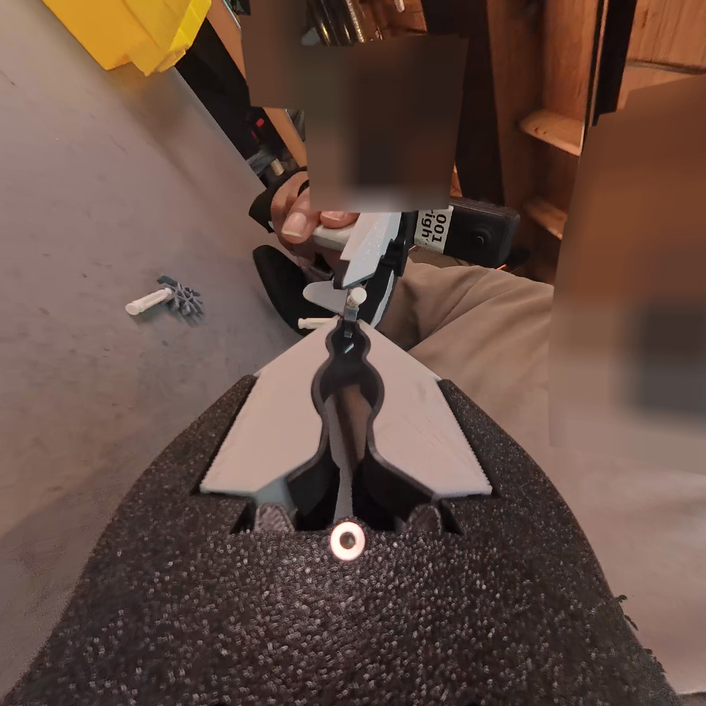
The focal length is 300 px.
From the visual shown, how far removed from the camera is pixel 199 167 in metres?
0.342

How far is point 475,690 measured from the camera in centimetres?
3.8

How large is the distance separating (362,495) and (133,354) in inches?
8.29

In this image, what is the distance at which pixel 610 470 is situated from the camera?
0.778 ft

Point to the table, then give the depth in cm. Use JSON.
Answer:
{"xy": [95, 191], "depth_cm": 17.4}

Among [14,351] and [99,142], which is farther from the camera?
[99,142]

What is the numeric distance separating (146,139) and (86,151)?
10.2cm

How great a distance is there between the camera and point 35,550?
83 mm

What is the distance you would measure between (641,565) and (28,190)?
0.417 metres

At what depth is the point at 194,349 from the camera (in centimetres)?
18.1

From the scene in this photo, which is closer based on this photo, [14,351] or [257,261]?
[14,351]

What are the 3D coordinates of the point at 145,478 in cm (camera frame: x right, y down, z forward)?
(-4.6, 2.8, 6.6)

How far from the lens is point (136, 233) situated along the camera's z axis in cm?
18.7

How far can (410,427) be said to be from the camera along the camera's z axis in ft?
0.260

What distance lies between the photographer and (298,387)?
93 millimetres

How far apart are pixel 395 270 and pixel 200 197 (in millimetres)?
217

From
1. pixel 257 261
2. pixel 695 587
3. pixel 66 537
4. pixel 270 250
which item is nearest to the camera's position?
pixel 66 537

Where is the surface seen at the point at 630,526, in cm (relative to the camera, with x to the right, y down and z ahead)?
(20.2, 12.6, 21.6)
